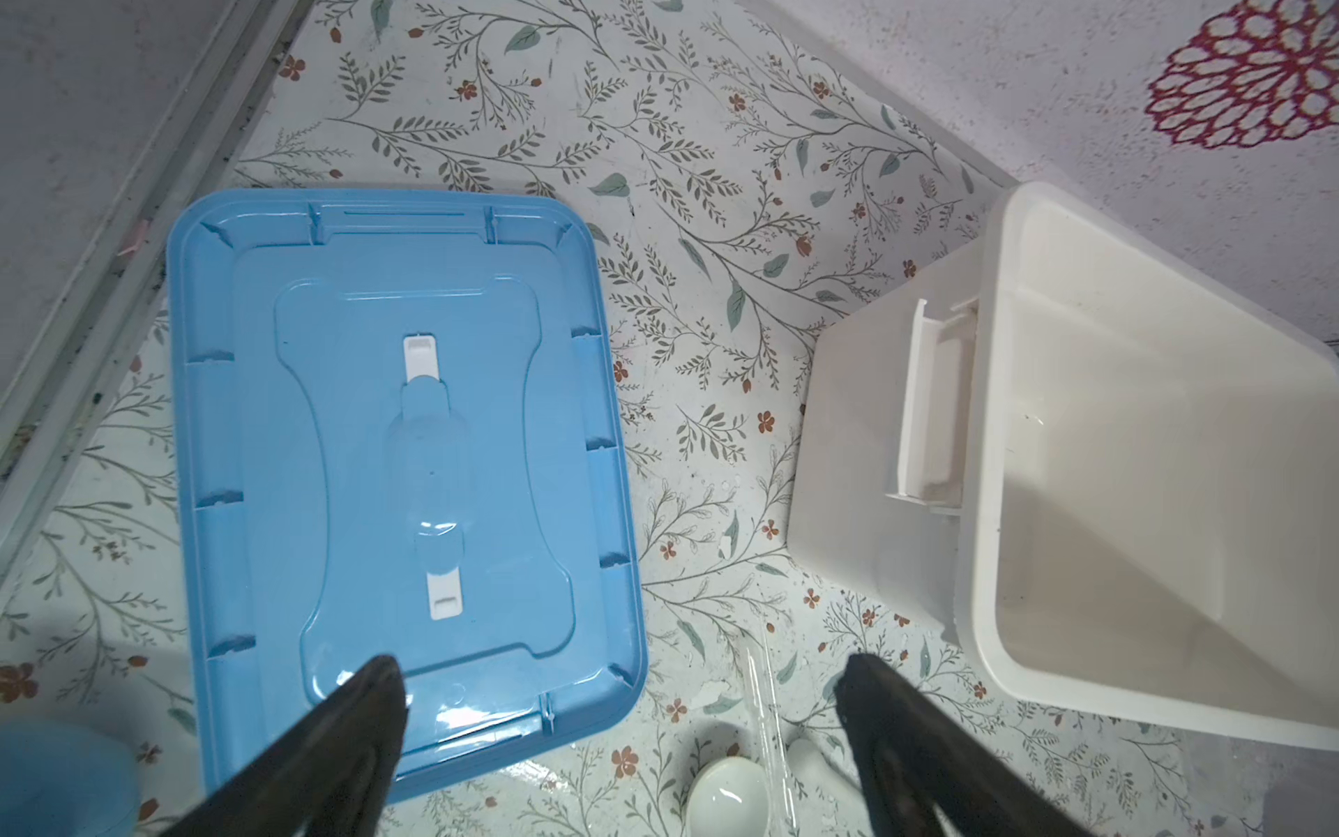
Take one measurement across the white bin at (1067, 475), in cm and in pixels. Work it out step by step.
Actual span ≈ 23.7 cm
Edges: (1052, 703), (1129, 231)
Apparent span = √((1129 - 1052)² + (703 - 231)²) = 478 px
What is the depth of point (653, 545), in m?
0.338
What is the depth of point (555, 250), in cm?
33.5
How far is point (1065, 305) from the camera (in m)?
0.320
